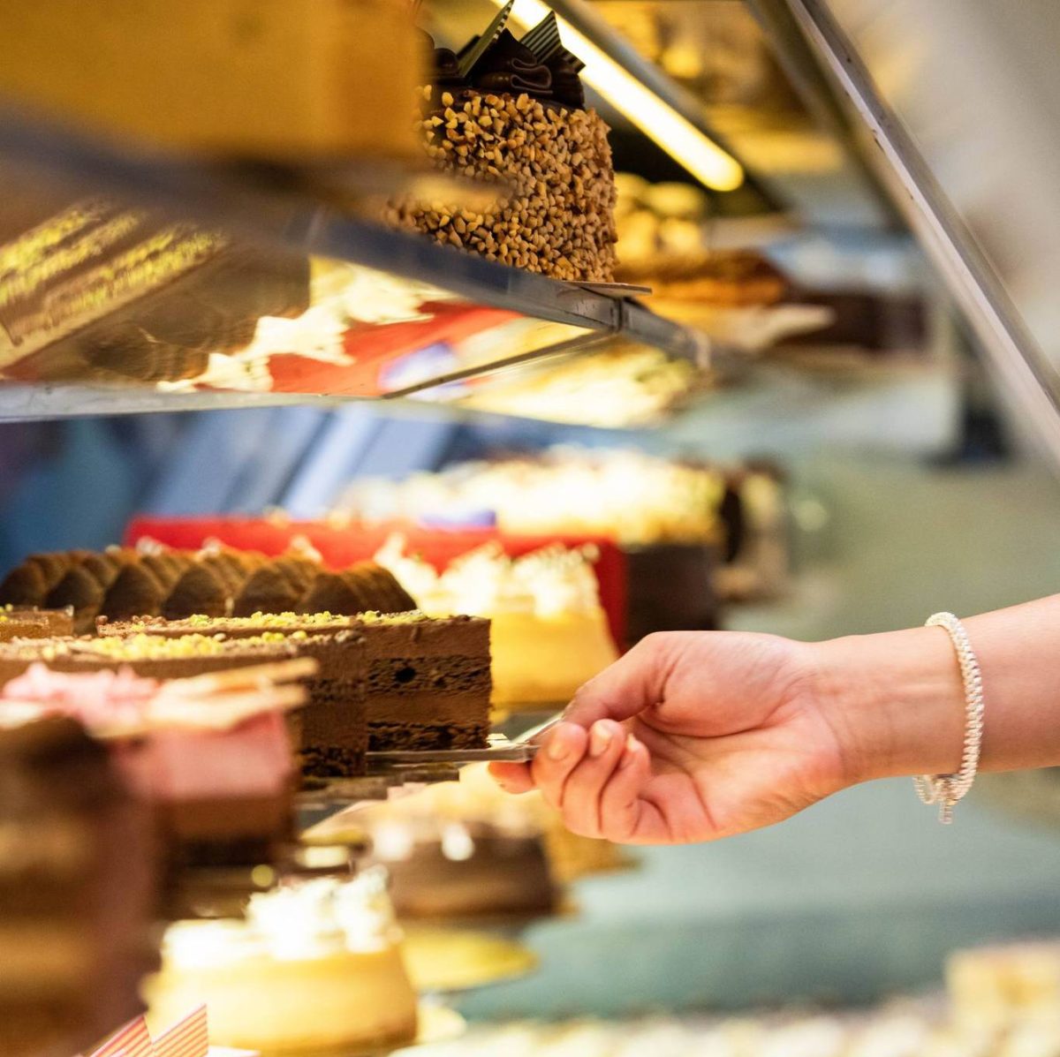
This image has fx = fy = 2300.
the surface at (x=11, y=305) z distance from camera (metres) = 0.58
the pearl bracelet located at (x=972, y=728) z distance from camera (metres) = 0.78
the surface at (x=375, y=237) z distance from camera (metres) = 0.56
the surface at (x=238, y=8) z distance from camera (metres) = 0.51
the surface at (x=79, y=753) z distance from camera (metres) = 0.54
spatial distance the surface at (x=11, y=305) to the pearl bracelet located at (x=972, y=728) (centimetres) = 37
